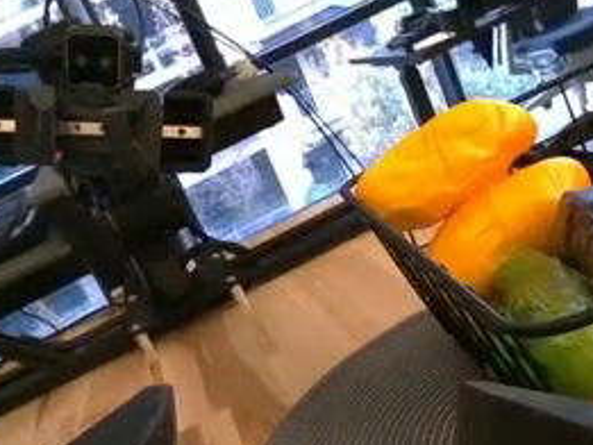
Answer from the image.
The point at (416, 284) is it farther from camera than the point at (57, 309)? (Y/N)
N
What distance separates the point at (416, 284) from the point at (53, 255)? Report lengths in mm.
788 mm
In this picture, how far from the camera is the point at (319, 91)? Report lengths in mm.
4020 mm
Of the point at (98, 160) and the point at (178, 207), which is a longer way from the camera?
the point at (178, 207)
What distance is the point at (107, 44) from the camera at? Report lengths in mm.
603 mm
The point at (53, 255) — depth? Report lengths in mm.
1128 mm
Distance of the point at (319, 91) relative to the point at (98, 160)? Report lengths in mm.
3489 mm
